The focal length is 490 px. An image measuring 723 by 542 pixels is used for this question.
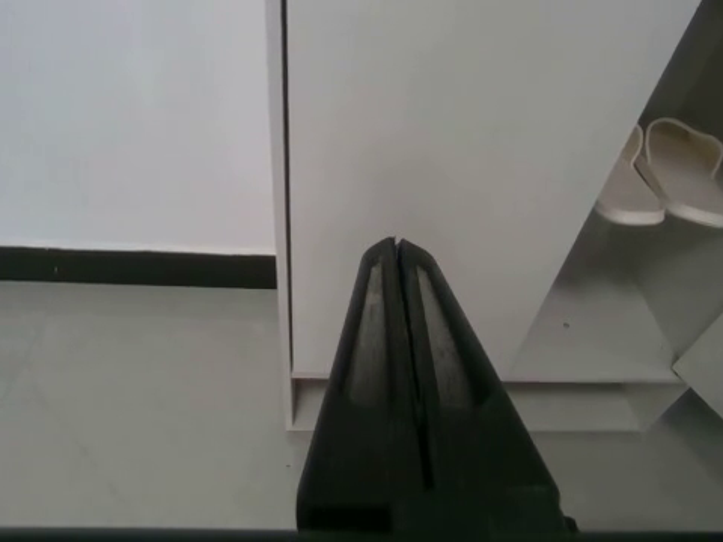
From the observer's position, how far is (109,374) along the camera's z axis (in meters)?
0.525

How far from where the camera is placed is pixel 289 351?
0.383 meters

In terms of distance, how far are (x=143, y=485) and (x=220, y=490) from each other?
0.071 meters

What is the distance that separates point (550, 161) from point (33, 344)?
0.561 metres

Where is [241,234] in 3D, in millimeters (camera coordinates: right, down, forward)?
(-140, -43, 572)

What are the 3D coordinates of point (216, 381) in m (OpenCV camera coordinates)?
(-0.158, 0.120, 0.531)

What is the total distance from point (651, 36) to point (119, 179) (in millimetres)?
485

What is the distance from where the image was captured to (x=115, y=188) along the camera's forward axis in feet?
1.719

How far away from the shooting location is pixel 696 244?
0.462 meters

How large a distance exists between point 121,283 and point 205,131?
244mm

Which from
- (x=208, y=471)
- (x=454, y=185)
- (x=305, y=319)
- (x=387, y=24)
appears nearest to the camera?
(x=387, y=24)

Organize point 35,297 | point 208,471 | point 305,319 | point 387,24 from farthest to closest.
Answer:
point 35,297 → point 208,471 → point 305,319 → point 387,24

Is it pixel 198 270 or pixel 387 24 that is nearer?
pixel 387 24

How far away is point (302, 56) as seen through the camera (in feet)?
0.741

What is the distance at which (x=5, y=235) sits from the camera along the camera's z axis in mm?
558

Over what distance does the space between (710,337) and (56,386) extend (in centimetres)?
63.4

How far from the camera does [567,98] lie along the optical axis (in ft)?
0.817

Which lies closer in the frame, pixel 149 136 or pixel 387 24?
pixel 387 24

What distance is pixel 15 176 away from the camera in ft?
1.671

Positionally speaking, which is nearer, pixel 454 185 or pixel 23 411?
pixel 454 185

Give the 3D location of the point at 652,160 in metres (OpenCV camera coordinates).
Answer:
(0.236, -0.090, 0.400)

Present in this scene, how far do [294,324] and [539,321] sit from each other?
10.56 inches

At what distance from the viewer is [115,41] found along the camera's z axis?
1.391ft
